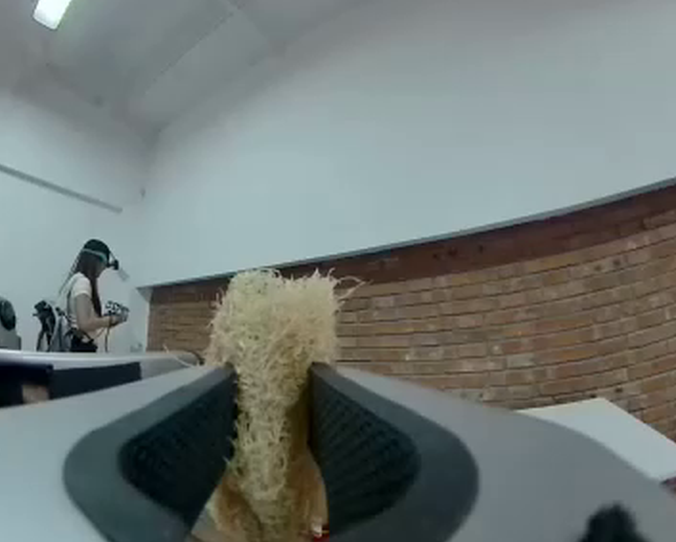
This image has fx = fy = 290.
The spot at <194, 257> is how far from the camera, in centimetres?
187.1 cm

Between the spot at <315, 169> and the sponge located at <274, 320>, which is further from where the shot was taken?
the spot at <315, 169>

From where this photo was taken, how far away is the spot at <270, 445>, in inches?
4.3 in

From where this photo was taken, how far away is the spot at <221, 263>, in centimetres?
174.1 cm

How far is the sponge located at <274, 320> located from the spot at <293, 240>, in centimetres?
143.0 cm

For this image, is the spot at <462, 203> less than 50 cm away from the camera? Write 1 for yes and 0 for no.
0

